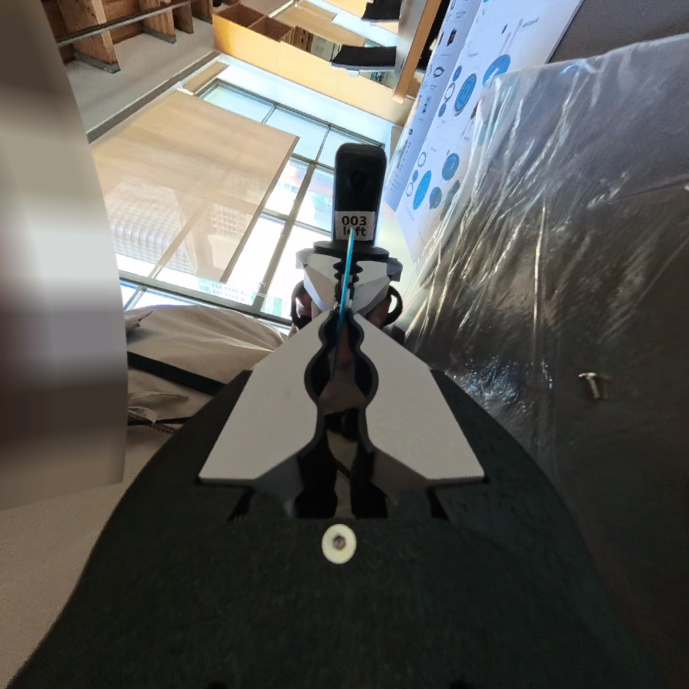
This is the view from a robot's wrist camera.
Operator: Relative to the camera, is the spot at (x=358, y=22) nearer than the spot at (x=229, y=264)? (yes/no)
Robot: no
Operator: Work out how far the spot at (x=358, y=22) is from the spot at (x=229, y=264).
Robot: 514 centimeters
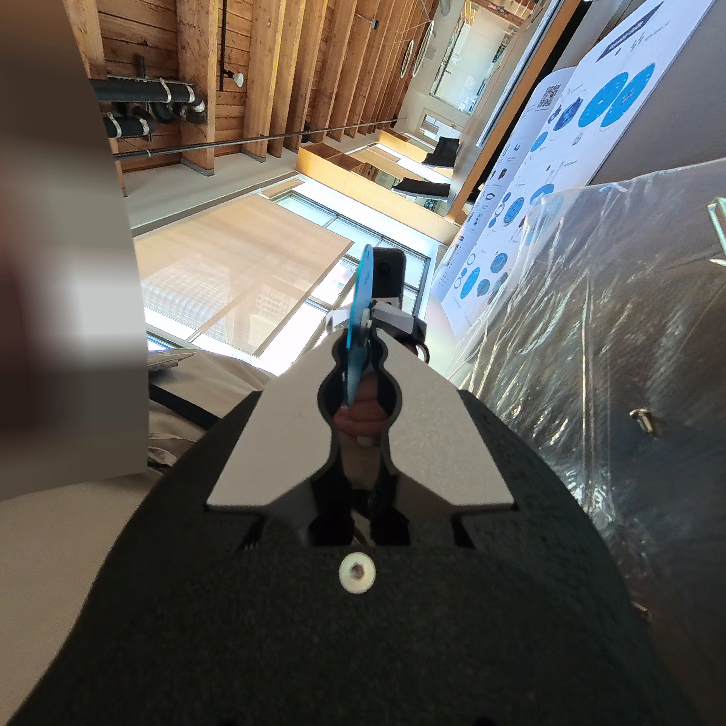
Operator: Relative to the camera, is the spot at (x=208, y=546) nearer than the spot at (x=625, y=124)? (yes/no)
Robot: yes
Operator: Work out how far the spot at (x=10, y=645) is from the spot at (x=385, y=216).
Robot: 520 centimeters
